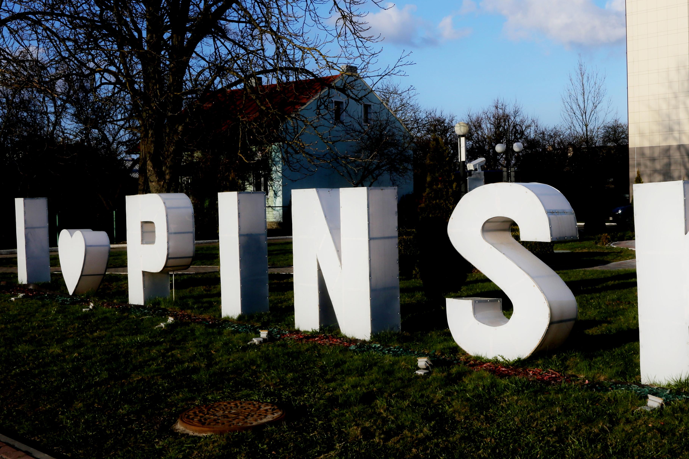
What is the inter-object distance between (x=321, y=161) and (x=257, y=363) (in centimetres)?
937

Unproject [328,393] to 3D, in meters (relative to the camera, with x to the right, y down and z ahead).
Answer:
(-0.13, 1.42, 6.41)

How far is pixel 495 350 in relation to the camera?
24.1 ft

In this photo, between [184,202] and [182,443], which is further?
[184,202]

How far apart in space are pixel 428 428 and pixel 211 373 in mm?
2869

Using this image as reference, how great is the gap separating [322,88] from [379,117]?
2524 cm

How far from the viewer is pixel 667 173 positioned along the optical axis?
101 ft

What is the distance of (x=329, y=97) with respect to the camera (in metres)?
15.7

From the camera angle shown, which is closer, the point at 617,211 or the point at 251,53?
the point at 251,53

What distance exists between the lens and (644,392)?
5.78 m

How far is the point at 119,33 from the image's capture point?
47.4 feet

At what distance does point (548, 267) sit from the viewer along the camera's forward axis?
7335mm

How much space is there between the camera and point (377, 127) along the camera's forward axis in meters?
39.9

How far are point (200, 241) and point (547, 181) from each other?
21925 mm

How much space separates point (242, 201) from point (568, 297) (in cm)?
539

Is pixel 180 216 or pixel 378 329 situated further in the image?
pixel 180 216

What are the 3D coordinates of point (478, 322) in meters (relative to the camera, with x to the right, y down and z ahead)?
(1.40, 0.97, 7.54)

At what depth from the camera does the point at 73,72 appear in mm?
14415

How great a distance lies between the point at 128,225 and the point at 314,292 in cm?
497

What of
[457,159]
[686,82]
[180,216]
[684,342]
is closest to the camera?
[684,342]

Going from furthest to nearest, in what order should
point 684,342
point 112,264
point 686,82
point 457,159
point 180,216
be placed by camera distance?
point 457,159
point 686,82
point 112,264
point 180,216
point 684,342

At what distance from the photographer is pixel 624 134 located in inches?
2159

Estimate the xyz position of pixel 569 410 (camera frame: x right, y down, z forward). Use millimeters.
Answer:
(1720, 1381, 5481)
